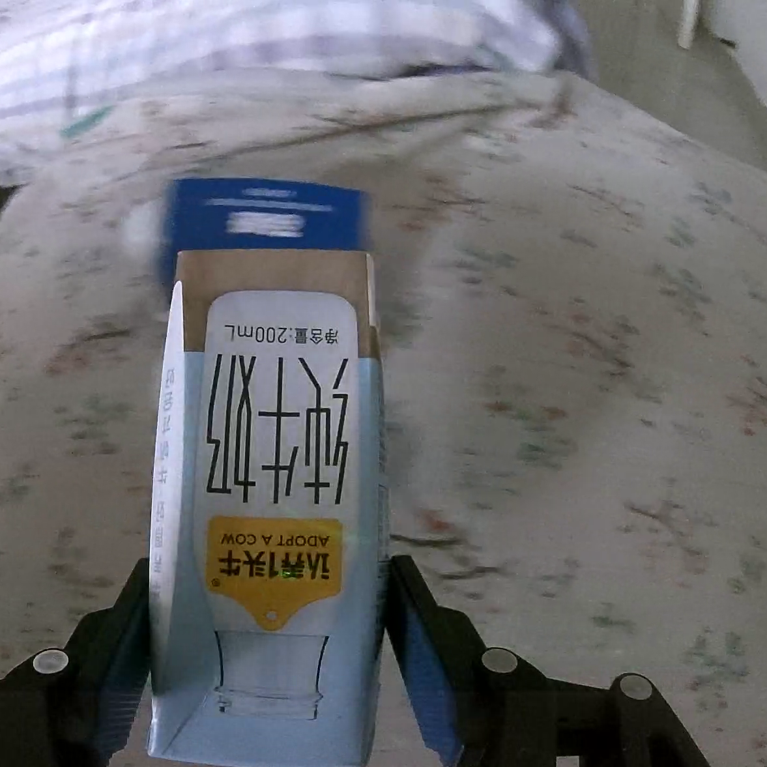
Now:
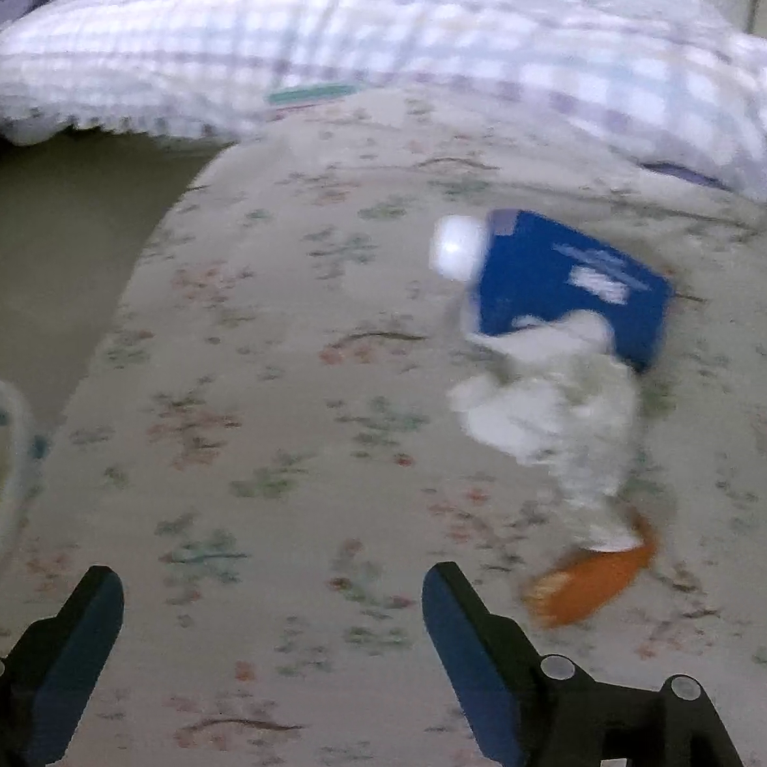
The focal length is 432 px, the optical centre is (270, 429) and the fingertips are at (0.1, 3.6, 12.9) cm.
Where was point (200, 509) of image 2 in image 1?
out of view
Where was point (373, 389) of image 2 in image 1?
[89, 389]
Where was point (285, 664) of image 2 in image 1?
[28, 643]
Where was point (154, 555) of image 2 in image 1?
out of view
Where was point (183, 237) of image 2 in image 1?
out of view
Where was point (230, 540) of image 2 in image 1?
out of view
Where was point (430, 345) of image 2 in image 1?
[135, 336]
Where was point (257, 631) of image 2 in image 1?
[9, 617]
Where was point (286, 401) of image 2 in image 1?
[27, 416]
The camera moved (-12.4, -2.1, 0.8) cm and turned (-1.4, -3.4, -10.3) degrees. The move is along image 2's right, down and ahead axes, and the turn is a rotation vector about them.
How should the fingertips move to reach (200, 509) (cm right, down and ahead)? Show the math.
In image 1: out of view, so can't triangulate
Depth ≈ 19.5 cm
Right of the camera = (x − centre x) × depth / focal length = (200 − 270) × 19.5 / 432 = -3.2 cm
Down from the camera = (y − centre y) × depth / focal length = (509 − 429) × 19.5 / 432 = 3.6 cm
From the fingertips = (right, down, depth) − fingertips = (-3.2, 3.6, 19.5) − (0.1, 3.6, 12.9) = (-3.3, 0.0, 6.6) cm
Would closing now pinch that exact spot? no
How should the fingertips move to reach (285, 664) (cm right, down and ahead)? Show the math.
In image 1: (28, 643)
Lens distortion: too large to triangulate
Depth ≈ 16.4 cm
Right of the camera ≈ 0.7 cm
Down from the camera ≈ 10.0 cm
From the fingertips = (right, down, depth) − fingertips = (0.7, 10.0, 16.4) − (0.1, 3.6, 12.9) = (0.6, 6.4, 3.5) cm
Would closing now pinch that exact spot? no
